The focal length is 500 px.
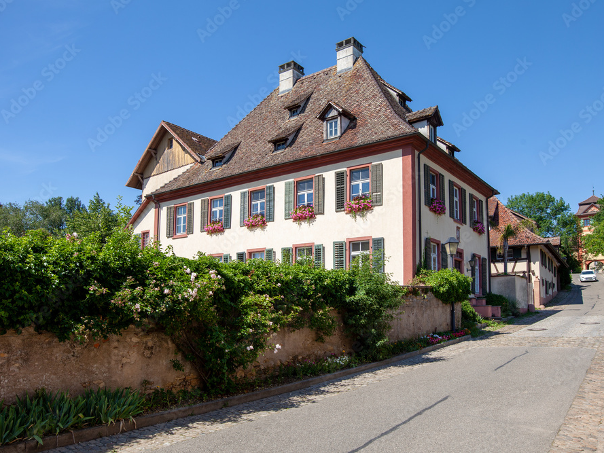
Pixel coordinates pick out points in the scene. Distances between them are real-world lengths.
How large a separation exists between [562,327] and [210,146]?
813 inches

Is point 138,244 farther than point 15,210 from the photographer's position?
No

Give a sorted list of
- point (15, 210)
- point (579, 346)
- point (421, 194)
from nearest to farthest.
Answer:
point (579, 346) → point (421, 194) → point (15, 210)

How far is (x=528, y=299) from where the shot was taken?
29341mm

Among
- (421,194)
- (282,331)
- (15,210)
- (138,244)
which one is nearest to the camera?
(138,244)

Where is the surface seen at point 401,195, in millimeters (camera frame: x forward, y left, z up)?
(17927, -3528, 1114)

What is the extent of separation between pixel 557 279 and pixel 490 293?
2698 centimetres

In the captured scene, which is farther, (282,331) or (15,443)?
(282,331)

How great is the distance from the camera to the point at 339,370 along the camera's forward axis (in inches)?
426

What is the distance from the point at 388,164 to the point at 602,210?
204 ft

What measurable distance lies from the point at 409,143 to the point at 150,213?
15.4 meters

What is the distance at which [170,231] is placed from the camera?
25.8m

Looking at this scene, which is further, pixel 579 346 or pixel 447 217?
pixel 447 217

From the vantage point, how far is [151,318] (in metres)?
7.36

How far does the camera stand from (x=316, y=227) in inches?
785

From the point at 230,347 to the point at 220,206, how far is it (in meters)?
16.4

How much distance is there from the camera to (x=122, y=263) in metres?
7.11

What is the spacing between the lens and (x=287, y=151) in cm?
2157

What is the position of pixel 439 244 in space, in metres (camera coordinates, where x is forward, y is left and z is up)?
(19.80, -5.39, -0.72)

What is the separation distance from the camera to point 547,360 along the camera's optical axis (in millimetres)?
11763

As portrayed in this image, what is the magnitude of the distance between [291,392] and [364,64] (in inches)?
708

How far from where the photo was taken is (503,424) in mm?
6473

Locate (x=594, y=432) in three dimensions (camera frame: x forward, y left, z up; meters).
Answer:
(6.22, -3.62, -2.55)
